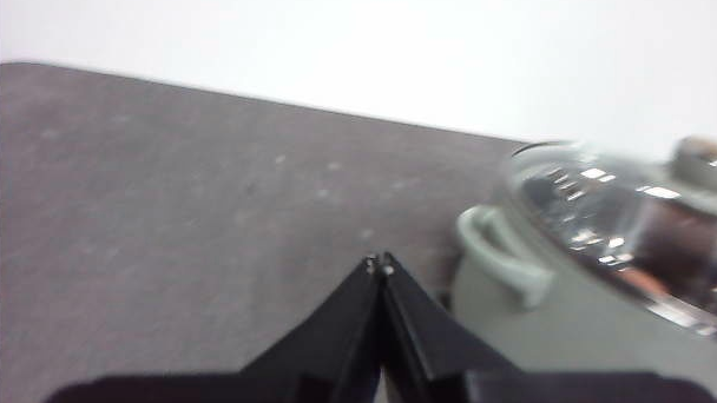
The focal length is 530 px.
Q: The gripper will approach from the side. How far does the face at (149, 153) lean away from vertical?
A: Approx. 90 degrees.
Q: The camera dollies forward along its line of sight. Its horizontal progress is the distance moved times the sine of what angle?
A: Approx. 61 degrees.
